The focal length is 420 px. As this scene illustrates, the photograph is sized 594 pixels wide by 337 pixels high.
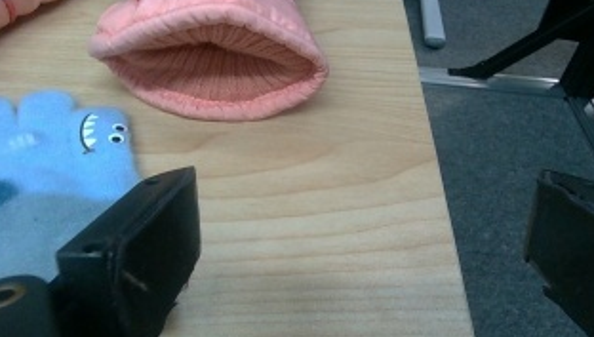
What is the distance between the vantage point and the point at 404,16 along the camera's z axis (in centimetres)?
25.4

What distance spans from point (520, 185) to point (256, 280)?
1.005m

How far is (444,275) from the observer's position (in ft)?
0.431

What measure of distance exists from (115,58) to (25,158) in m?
0.055

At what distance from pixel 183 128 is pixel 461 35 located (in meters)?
1.497

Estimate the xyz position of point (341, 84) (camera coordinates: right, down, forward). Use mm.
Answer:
(22, -41, 202)

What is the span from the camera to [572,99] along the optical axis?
118.4 centimetres

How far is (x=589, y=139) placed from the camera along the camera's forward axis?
1077 mm

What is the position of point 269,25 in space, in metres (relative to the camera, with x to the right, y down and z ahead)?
(-0.010, -0.054, 0.156)

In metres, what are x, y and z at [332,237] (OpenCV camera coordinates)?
(0.012, 0.024, 0.141)

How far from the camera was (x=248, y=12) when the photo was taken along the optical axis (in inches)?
6.04

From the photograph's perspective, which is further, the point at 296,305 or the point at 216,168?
the point at 216,168

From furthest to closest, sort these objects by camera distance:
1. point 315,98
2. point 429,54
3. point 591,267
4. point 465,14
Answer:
point 465,14
point 429,54
point 315,98
point 591,267

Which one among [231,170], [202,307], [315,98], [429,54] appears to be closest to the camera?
[202,307]

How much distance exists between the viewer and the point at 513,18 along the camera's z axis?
5.110ft

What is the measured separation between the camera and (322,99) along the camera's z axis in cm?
19.4

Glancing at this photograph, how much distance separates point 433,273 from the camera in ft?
0.432

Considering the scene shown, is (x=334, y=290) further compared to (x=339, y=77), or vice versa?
(x=339, y=77)

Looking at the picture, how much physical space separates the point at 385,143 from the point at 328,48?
0.078 meters

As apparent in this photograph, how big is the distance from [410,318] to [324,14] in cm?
19.2

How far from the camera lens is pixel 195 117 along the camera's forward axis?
182mm

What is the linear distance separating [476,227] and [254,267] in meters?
0.861

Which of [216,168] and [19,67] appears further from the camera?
[19,67]
